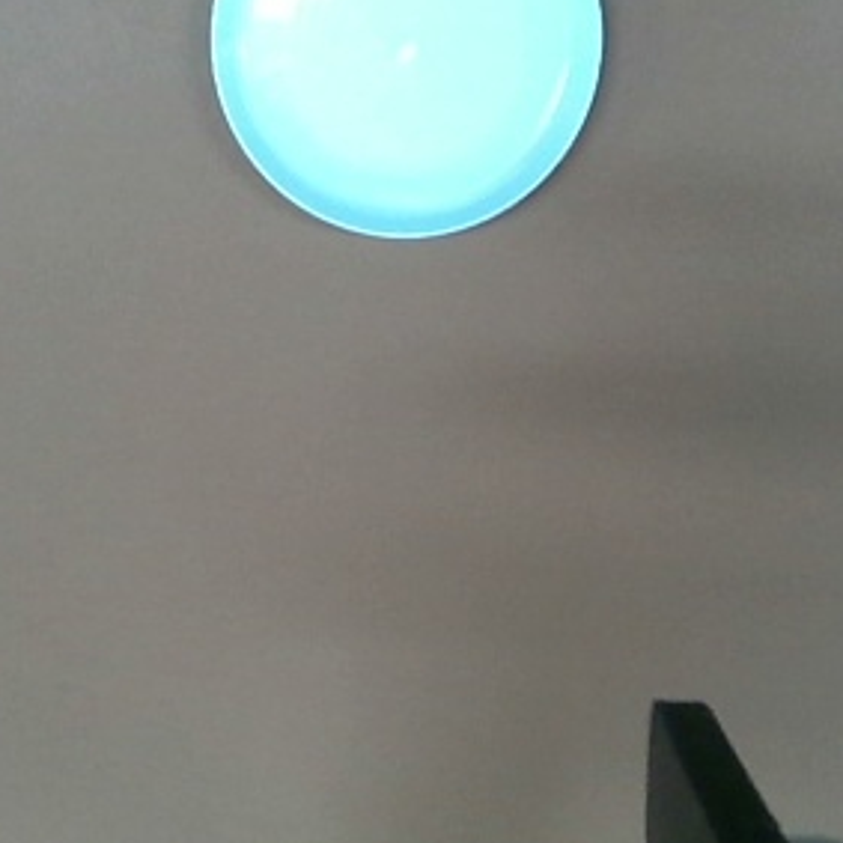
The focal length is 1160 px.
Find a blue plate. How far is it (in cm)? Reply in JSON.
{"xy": [409, 16], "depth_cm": 55.4}
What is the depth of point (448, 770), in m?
0.66
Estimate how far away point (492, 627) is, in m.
0.64
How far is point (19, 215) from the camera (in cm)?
59.0
